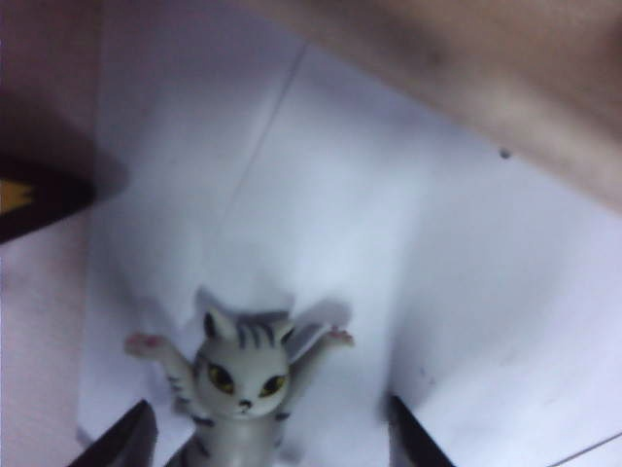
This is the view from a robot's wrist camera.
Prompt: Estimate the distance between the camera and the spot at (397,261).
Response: I'd estimate 9.4 cm.

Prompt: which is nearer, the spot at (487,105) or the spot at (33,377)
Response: The closer one is the spot at (487,105).

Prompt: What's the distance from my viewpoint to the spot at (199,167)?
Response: Maybe 9.1 cm.

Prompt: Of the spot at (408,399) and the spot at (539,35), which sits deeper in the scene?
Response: The spot at (408,399) is farther.

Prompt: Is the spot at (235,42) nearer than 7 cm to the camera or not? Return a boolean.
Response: false

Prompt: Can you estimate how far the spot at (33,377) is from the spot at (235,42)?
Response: I get 9.4 cm.

